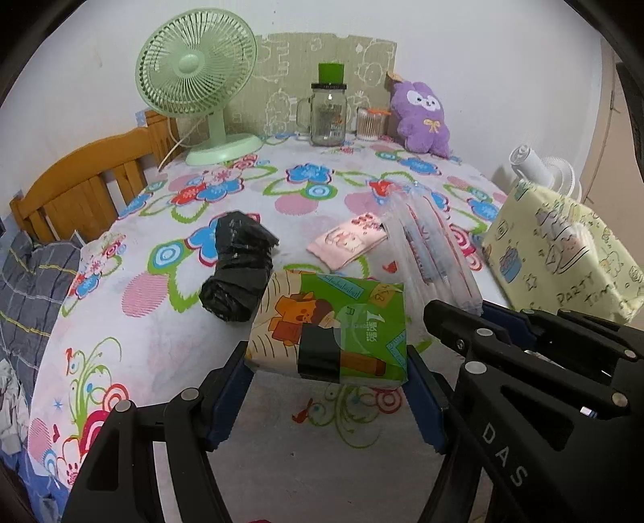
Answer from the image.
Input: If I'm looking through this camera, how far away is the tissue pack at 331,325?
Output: The distance between the lens and the tissue pack at 331,325 is 0.109 m.
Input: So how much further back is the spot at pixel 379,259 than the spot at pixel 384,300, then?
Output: Measured from the camera, the spot at pixel 379,259 sits behind the spot at pixel 384,300 by 0.106 m.
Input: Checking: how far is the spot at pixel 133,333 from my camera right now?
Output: Looking through the camera, the spot at pixel 133,333 is about 0.158 m away.
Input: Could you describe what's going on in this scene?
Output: A black gripper reaches over a table covered with a white cloth printed with colourful flowers, with a green cartoon-printed packet between its jaws. Other packets and a black plastic bundle lie on the table, with a fan, a green-topped bottle and a purple plush toy toward the back. A wooden chair stands on the left, and a yellow patterned fabric item sits on the right.
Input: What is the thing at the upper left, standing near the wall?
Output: It's a pale green electric fan on a stand.
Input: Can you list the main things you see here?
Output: I can see a fan, a glass bottle, a purple plush toy, several packets, a black plastic bundle, a yellow patterned fabric item, a wooden chair and a robot gripper.
